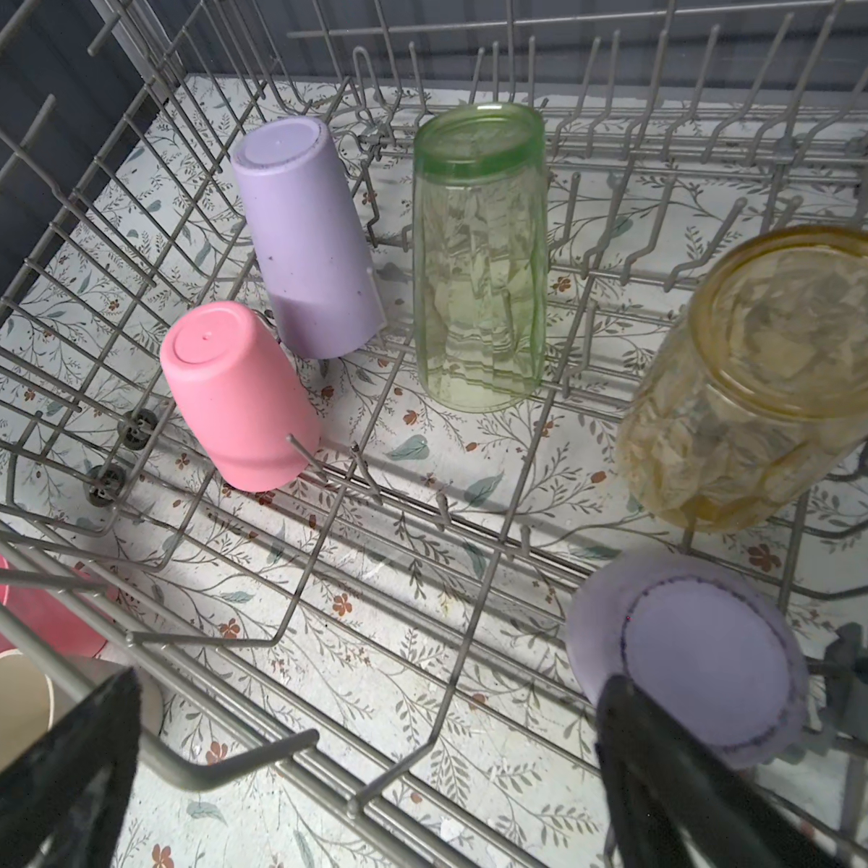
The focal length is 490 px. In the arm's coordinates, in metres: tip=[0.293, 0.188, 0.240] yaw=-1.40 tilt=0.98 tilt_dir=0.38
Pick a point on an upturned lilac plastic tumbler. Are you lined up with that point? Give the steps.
Upturned lilac plastic tumbler: pixel (692, 661)
Spot straight below the gripper: (481, 703)
Gap right in the picture ≈ 0.076 m
Gap up in the picture ≈ 0.011 m
Picture right, in the arm's axes = (cos(yaw), sin(yaw)) = (cos(-1.40), sin(-1.40)) = (0.170, -0.985)
Picture up, in the arm's axes = (-sin(yaw), cos(yaw)) = (0.985, 0.170)
Move = gap right × picture right + gap up × picture up = 0.076 × (0.170, -0.985) + 0.011 × (0.985, 0.170) = (0.024, -0.073) m
New position = tip + move = (0.293, 0.188) + (0.024, -0.073) = (0.317, 0.115) m
Distance to move = √(0.024² + (-0.073)²) = 0.077 m
Lined up (within 0.02 m)? 0.077 ≥ 0.02, so no
